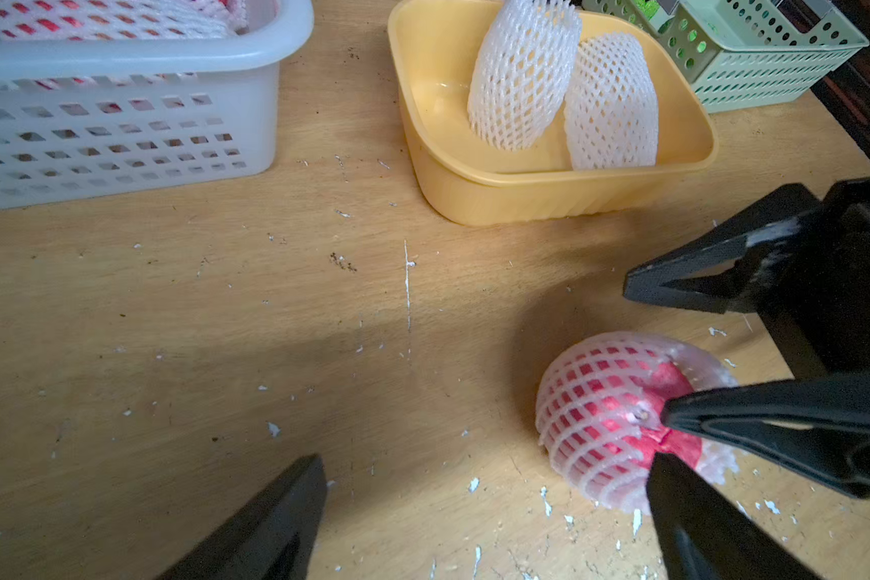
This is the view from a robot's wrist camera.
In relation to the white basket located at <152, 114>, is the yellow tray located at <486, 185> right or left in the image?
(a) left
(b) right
(b) right
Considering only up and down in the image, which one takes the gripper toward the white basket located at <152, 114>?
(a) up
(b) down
(a) up
